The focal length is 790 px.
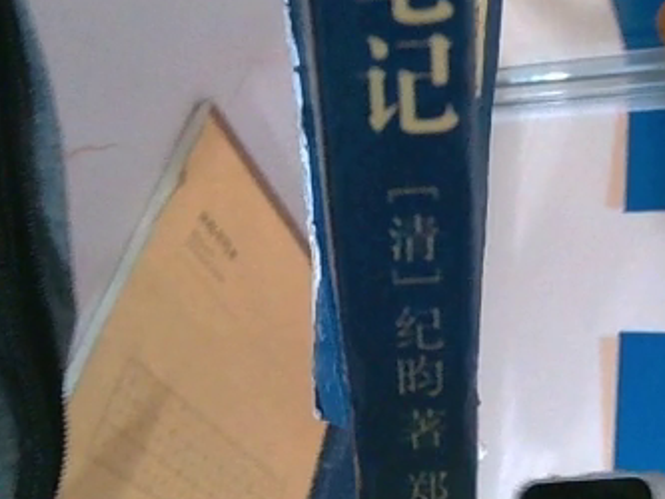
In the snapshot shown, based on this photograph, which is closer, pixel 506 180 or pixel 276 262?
pixel 276 262

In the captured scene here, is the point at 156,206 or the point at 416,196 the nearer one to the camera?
the point at 416,196

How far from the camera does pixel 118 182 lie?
12.58 inches

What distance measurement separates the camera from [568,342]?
689 millimetres

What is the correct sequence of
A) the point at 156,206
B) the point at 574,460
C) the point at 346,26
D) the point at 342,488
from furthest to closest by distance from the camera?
the point at 574,460 → the point at 342,488 → the point at 156,206 → the point at 346,26

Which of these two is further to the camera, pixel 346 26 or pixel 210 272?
pixel 210 272

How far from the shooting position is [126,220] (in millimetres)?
323

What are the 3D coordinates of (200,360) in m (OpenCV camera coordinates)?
(-0.058, 0.050, 0.358)

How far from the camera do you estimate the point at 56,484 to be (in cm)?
20.6

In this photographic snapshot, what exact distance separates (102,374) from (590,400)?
486 mm

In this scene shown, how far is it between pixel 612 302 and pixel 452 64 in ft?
2.229

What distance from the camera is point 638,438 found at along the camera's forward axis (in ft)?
2.103

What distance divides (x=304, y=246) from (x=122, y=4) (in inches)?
6.38

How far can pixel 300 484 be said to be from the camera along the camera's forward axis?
0.429 meters

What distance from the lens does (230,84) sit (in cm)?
38.7

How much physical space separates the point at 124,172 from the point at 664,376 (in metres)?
0.507

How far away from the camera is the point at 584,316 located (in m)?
0.688

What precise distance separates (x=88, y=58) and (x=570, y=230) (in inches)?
20.14

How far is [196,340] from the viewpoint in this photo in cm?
35.7

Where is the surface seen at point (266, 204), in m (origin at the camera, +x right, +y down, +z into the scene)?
(-0.033, -0.022, 0.411)

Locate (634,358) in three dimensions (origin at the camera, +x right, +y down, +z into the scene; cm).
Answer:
(26.4, 9.5, 65.9)

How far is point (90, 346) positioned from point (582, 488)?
0.615 ft

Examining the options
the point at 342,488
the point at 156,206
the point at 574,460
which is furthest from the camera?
the point at 574,460
